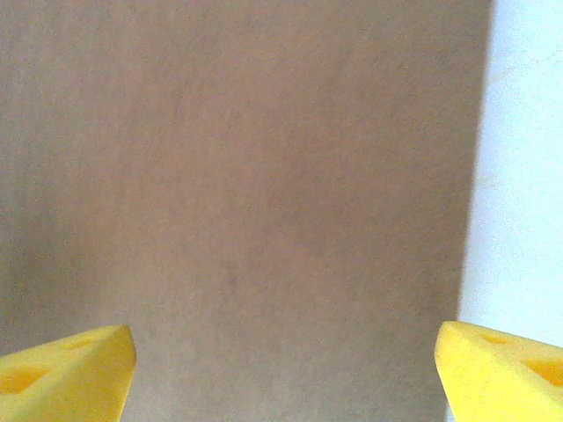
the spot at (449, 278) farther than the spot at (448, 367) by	5.3 cm
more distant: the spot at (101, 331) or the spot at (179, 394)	The spot at (179, 394)
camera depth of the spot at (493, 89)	13.4 cm
